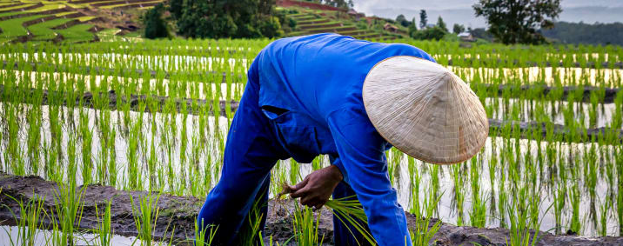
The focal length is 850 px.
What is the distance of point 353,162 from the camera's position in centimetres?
206

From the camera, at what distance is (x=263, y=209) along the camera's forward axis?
3.08m

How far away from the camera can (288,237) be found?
135 inches

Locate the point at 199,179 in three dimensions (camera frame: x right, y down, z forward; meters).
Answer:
(-0.58, 0.29, 4.31)

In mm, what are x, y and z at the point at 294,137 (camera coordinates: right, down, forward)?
(-52, 44, 2493)

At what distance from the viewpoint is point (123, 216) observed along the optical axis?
3554 mm

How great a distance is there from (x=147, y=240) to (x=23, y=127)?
3728 millimetres

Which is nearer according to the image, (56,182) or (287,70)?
(287,70)

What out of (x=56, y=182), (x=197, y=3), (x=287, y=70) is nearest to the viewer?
(x=287, y=70)

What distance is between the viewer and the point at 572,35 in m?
66.5

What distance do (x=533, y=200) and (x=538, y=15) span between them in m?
25.4

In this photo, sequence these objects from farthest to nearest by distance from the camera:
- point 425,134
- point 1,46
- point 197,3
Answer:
point 197,3 > point 1,46 > point 425,134

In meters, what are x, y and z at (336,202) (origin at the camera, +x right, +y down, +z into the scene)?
(0.08, 0.26, 2.75)

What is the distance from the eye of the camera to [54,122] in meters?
5.70

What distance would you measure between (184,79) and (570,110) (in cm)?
388

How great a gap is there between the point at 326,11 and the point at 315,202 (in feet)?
142

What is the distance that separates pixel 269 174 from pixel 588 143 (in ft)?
11.3

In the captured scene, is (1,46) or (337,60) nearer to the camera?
(337,60)

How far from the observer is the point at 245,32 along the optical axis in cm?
2667

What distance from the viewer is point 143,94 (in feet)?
24.7

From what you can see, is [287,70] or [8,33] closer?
[287,70]

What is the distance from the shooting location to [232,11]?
26.5 metres

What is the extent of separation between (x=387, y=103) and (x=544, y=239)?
1.54 meters
